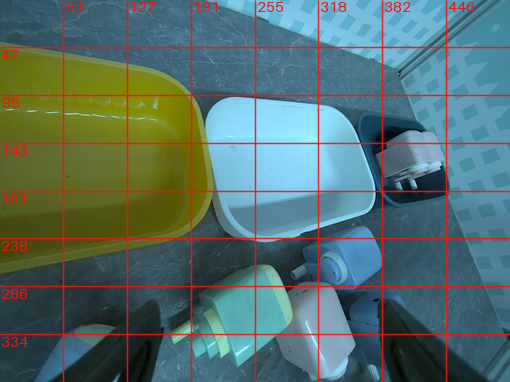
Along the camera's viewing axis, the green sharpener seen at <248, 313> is 180 millimetres out.
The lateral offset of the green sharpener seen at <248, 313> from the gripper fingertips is 15 millimetres left.
